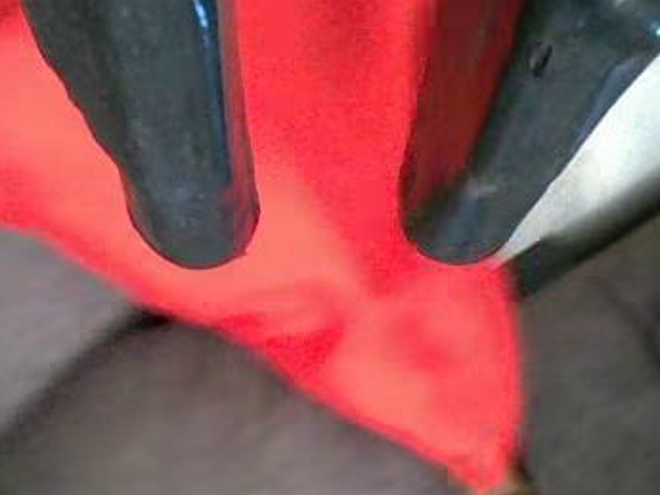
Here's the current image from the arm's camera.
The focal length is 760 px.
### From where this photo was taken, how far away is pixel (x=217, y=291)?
The camera sees pixel (x=217, y=291) at a depth of 27.5 centimeters.

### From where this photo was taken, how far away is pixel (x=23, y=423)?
The camera sees pixel (x=23, y=423) at a depth of 35.7 centimeters.

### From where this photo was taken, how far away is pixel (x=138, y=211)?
The camera sees pixel (x=138, y=211) at a depth of 8.3 centimeters.

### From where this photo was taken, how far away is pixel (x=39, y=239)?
The camera sees pixel (x=39, y=239) at a depth of 31.5 centimeters.

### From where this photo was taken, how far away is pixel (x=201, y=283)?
The camera sees pixel (x=201, y=283) at a depth of 27.1 centimeters.

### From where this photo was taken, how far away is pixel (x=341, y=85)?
The camera sees pixel (x=341, y=85) at a depth of 29.0 centimeters.

